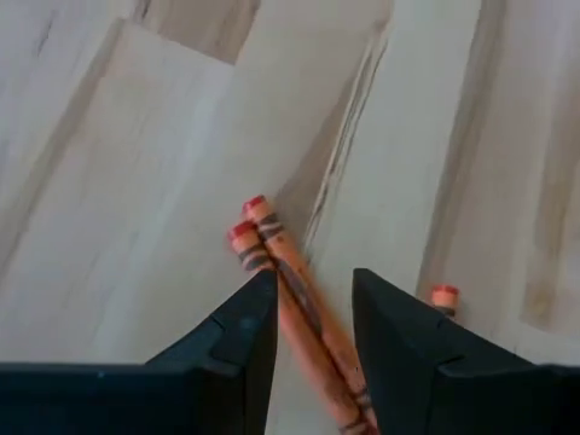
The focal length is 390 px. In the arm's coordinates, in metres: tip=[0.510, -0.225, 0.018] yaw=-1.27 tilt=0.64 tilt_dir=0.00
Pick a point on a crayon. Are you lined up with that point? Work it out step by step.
Crayon: at (308, 351)
Spot straight below the gripper: (304, 293)
Error right in the image ≈ 0.002 m
Error up in the image ≈ -0.017 m
Image right, in the arm's axes = (cos(yaw), sin(yaw)) = (cos(-1.27), sin(-1.27)) = (0.296, -0.955)
Image up, in the arm's axes = (-sin(yaw), cos(yaw)) = (0.955, 0.296)
Move = error right × image right + error up × image up = 0.002 × (0.296, -0.955) + (-0.017) × (0.955, 0.296) = (-0.016, -0.007) m
New position = tip + move = (0.510, -0.225) + (-0.016, -0.007) = (0.494, -0.232) m
Length of the move = √((-0.016)² + (-0.007)²) = 0.017 m
Lined up (within 0.02 m)? 0.017 < 0.02, so yes
